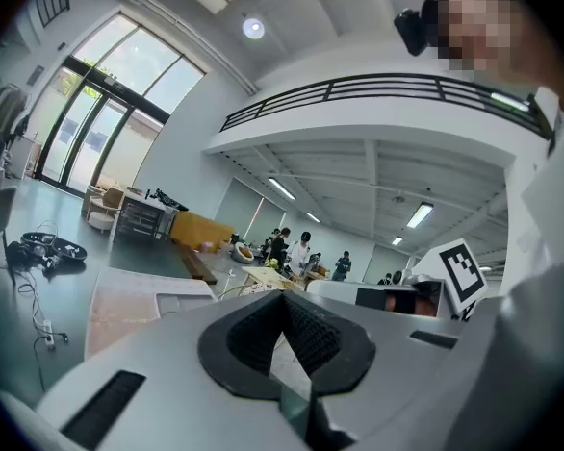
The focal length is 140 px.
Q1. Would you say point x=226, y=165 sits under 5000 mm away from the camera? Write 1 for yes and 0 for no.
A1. 1

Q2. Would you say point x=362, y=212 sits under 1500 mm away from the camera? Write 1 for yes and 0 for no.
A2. 0

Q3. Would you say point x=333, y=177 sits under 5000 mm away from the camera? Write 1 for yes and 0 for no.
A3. 1

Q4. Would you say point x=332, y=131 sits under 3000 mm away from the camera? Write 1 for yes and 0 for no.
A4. 1

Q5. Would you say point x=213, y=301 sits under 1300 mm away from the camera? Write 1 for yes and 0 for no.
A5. 1

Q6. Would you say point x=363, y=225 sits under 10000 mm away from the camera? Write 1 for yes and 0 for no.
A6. 1

